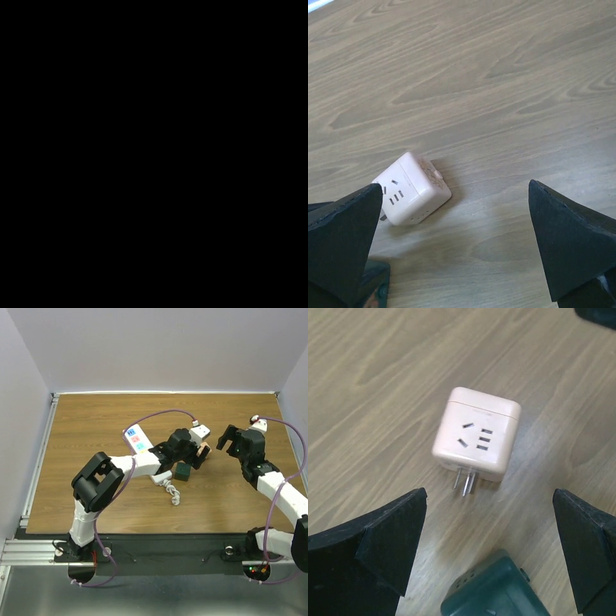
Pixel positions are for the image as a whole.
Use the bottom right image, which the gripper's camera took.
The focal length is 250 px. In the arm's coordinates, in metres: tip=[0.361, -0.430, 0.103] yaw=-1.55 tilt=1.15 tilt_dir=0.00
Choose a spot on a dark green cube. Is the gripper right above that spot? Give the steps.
Dark green cube: pixel (493, 593)
Going straight down, the gripper lands at: (489, 506)
Error right in the image ~ 0.003 m
Error up in the image ~ -0.061 m
Image right, in the arm's axes = (cos(yaw), sin(yaw)) = (cos(-1.55), sin(-1.55)) = (0.021, -1.000)
Image up, in the arm's axes = (-sin(yaw), cos(yaw)) = (1.000, 0.021)
Move = error right * image right + error up * image up = 0.003 * (0.021, -1.000) + (-0.061) * (1.000, 0.021) = (-0.061, -0.004) m
Target = tip + move = (0.361, -0.430) + (-0.061, -0.004) = (0.300, -0.434) m
Distance to move = sqrt((-0.061)**2 + (-0.004)**2) = 0.061 m
Lined up (within 0.02 m)? 0.061 >= 0.02, so no
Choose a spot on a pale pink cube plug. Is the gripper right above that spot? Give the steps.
Pale pink cube plug: pixel (479, 435)
Going straight down, the gripper lands at: (489, 506)
Error right in the image ~ -0.008 m
Error up in the image ~ 0.045 m
Image right, in the arm's axes = (cos(yaw), sin(yaw)) = (cos(-1.55), sin(-1.55)) = (0.021, -1.000)
Image up, in the arm's axes = (-sin(yaw), cos(yaw)) = (1.000, 0.021)
Move = error right * image right + error up * image up = -0.008 * (0.021, -1.000) + 0.045 * (1.000, 0.021) = (0.045, 0.009) m
Target = tip + move = (0.361, -0.430) + (0.045, 0.009) = (0.406, -0.421) m
Distance to move = sqrt(0.045**2 + 0.009**2) = 0.046 m
Lined up (within 0.02 m)? 0.046 >= 0.02, so no
